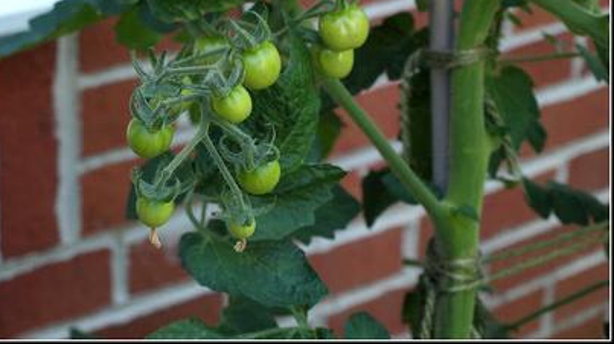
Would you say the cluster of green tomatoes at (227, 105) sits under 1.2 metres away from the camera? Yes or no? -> Yes
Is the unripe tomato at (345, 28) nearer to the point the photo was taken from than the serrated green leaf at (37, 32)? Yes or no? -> Yes
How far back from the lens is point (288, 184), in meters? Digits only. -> 0.973
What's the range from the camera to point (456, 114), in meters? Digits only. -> 1.128
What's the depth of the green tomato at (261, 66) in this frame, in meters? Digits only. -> 0.883
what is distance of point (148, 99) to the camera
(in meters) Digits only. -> 0.856
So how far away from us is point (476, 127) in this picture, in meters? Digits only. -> 1.125
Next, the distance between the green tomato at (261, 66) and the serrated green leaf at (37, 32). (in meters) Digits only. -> 0.325
